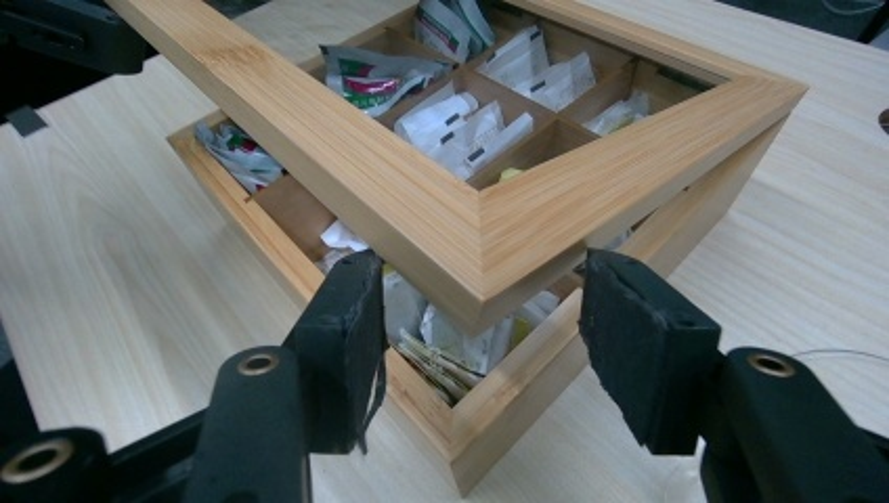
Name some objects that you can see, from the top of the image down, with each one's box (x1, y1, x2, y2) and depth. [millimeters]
1. wooden tea box: [109, 0, 805, 495]; 173 mm
2. white tea bag: [478, 27, 549, 88]; 280 mm
3. white tea bag: [516, 52, 595, 111]; 263 mm
4. white tea bag: [394, 84, 478, 153]; 257 mm
5. white tea bag: [583, 90, 650, 136]; 247 mm
6. white tea bag: [428, 101, 503, 180]; 249 mm
7. white tea bag: [465, 113, 533, 178]; 227 mm
8. white tea bag: [321, 220, 369, 252]; 255 mm
9. white tea bag: [315, 247, 354, 275]; 254 mm
10. white tea bag: [382, 270, 428, 344]; 195 mm
11. white tea bag: [516, 291, 558, 329]; 185 mm
12. white tea bag: [421, 304, 514, 375]; 162 mm

